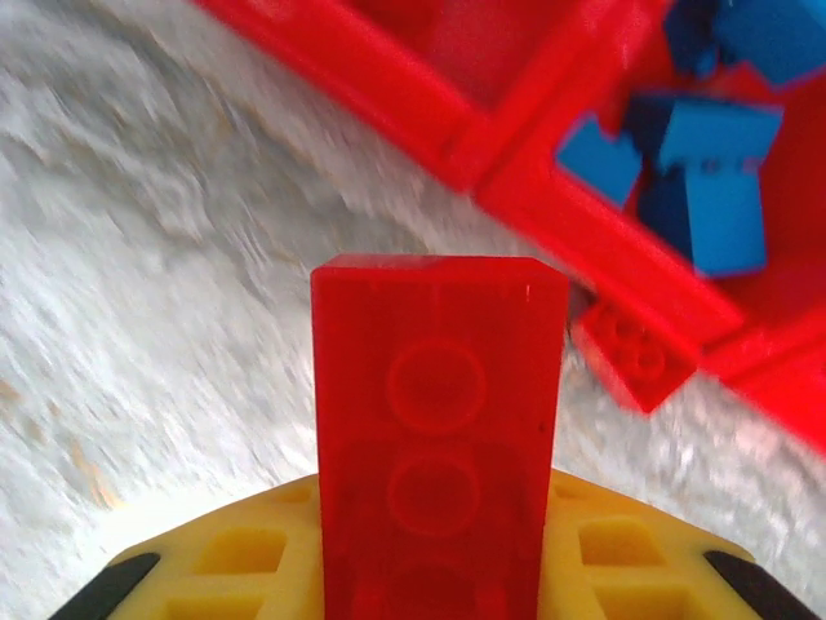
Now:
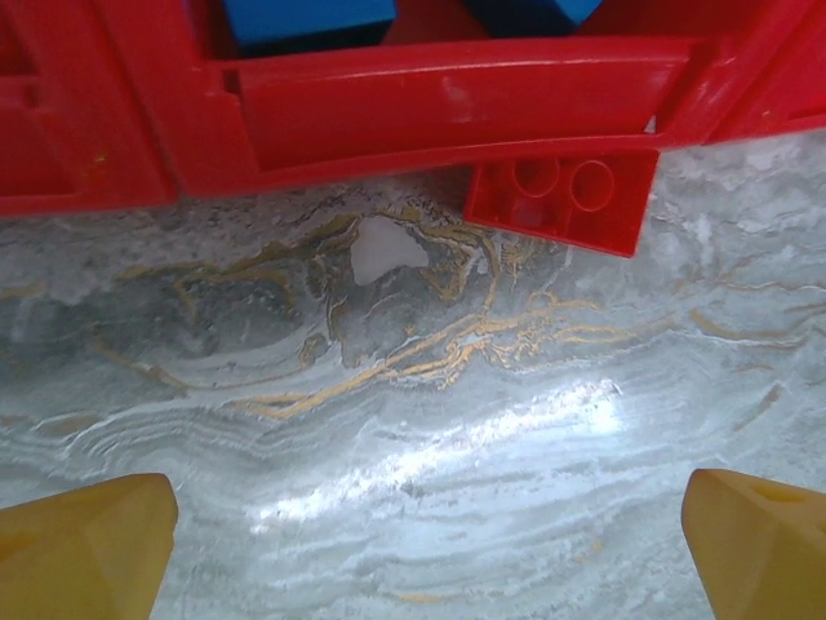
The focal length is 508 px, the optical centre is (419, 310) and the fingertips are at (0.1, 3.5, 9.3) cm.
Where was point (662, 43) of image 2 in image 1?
[734, 306]
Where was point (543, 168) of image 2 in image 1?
[631, 331]
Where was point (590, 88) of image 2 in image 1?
[687, 301]
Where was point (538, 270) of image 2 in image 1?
[581, 394]
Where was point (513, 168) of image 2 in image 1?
[617, 318]
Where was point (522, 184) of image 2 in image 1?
[616, 331]
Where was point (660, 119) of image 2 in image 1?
[708, 347]
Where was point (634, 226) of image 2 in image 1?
[656, 405]
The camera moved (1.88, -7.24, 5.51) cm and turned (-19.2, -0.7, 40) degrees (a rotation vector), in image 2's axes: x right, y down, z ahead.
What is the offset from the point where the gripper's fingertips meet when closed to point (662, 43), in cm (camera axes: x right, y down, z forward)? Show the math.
In image 1: (734, 306)
Lens distortion: small
Without the rotation = (734, 306) rotated by (19.2, 0.7, -40) degrees = (636, -101)
Disparity in y = -101 − 43 = -144 px
Pixels from centre = -101 − 310 = -411 px
Depth = (focal length × move down − pixels from centre × move ahead) / disparity = (508 × (-7.24) − (-411) × 5.51) / (-144) = (-3677.92 − (-2264.61)) / (-144) = -1413.31 / (-144) = 9.8 cm
Right of the camera = (x − centre x) × depth / focal length = (662 − 419) × 9.8 / 508 = 4.7 cm
Down from the camera = (y − centre y) × depth / focal length = (43 − 310) × 9.8 / 508 = -5.2 cm
From the fingertips = (right, down, depth) − fingertips = (4.7, -5.2, 9.8) − (0.1, 3.5, 9.3) = (4.6, -8.7, 0.5) cm
Between the fingers? no
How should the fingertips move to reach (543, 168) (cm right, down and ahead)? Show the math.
In image 1: (631, 331)
Lens distortion: small
Without the rotation = (631, 331) rotated by (19.2, 0.7, -40) degrees = (557, 8)
Disparity in y = 8 − 168 = -160 px
Pixels from centre = 8 − 310 = -302 px
Depth = (focal length × move down − pixels from centre × move ahead) / disparity = (508 × (-7.24) − (-302) × 5.51) / (-160) = (-3677.92 − (-1664.02)) / (-160) = -2013.9 / (-160) = 12.6 cm
Right of the camera = (x − centre x) × depth / focal length = (543 − 419) × 12.6 / 508 = 3.1 cm
Down from the camera = (y − centre y) × depth / focal length = (168 − 310) × 12.6 / 508 = -3.5 cm
From the fingertips = (right, down, depth) − fingertips = (3.1, -3.5, 12.6) − (0.1, 3.5, 9.3) = (3.0, -7.0, 3.3) cm
Between the fingers? no
